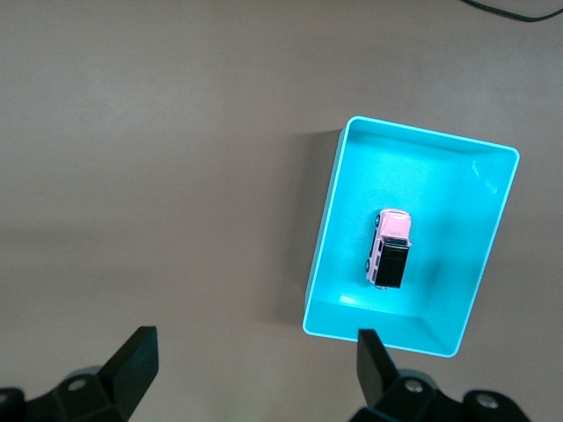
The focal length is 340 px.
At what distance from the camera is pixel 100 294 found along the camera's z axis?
0.60m

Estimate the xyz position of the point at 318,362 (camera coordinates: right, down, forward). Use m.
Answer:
(0.065, 0.277, 0.624)

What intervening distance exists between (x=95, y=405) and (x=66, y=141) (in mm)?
569

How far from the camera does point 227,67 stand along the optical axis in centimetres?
52.9

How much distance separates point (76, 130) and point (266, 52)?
0.33 meters

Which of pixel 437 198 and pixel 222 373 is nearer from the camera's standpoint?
pixel 437 198

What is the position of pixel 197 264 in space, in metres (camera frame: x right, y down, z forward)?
(-0.149, 0.090, 0.588)

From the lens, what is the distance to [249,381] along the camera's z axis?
0.63 m

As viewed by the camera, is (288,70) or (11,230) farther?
(11,230)

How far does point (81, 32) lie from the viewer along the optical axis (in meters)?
0.52

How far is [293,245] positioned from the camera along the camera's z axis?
1.912 ft

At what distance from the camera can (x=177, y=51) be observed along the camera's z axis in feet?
1.72

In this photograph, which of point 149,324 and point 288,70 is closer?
point 288,70

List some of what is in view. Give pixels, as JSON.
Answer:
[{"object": "bin", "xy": [321, 232]}]

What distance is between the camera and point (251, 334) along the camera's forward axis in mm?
613

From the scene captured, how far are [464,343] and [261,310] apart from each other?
377 mm

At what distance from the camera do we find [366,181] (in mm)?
561

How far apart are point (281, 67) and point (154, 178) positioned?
0.27m
